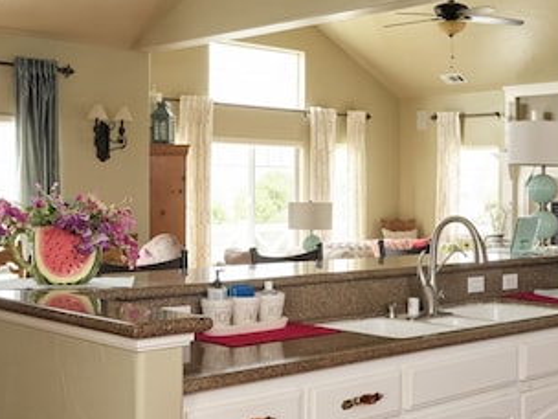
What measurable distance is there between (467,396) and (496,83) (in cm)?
818

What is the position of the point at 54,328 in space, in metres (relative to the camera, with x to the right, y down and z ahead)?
(-0.55, 0.29, 2.25)

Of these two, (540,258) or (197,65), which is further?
(197,65)

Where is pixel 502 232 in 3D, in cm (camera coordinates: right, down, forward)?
(258, 27, 993)

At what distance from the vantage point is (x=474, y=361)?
268 centimetres

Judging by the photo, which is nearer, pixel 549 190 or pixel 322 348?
pixel 322 348

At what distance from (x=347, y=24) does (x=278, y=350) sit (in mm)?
8440

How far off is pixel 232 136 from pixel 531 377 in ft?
23.3

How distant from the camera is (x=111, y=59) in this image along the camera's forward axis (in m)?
7.49

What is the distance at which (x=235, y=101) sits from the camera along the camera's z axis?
9.88 meters

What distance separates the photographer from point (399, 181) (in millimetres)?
11547

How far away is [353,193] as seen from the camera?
10.9m

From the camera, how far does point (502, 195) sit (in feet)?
34.3

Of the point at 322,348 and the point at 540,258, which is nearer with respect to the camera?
the point at 322,348

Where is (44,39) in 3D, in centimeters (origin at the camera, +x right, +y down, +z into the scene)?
(-183, -134, 713)

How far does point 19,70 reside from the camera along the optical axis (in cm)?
694

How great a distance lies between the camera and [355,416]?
2.36 m

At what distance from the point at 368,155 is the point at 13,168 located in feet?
17.0

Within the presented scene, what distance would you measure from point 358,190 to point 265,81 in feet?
6.01

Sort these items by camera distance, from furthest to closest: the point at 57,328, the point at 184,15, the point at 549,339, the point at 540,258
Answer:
the point at 184,15, the point at 540,258, the point at 549,339, the point at 57,328

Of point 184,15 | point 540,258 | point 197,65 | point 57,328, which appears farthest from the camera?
point 197,65

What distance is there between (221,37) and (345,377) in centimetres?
468

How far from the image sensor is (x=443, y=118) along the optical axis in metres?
10.8
